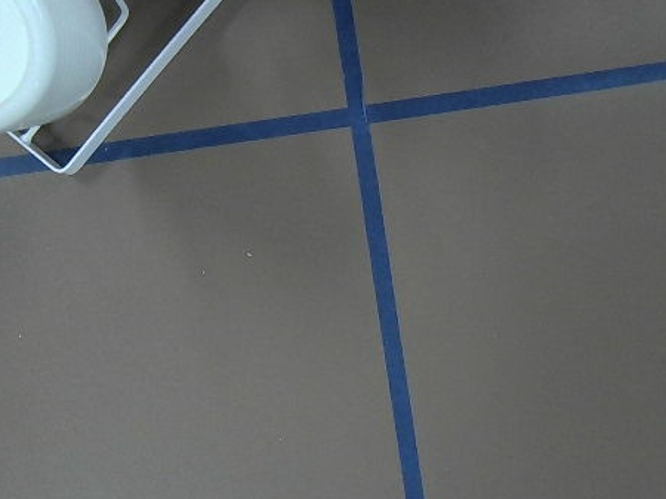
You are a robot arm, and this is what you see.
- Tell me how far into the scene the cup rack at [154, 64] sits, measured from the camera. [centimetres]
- 36 cm
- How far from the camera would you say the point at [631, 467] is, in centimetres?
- 37 cm
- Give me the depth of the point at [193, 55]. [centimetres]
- 36 cm
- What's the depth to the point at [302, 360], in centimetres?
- 37 cm
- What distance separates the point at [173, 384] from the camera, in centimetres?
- 37 cm
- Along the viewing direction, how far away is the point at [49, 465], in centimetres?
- 37 cm
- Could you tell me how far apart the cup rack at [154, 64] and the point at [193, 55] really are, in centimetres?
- 2 cm
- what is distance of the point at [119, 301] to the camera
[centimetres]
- 37 cm
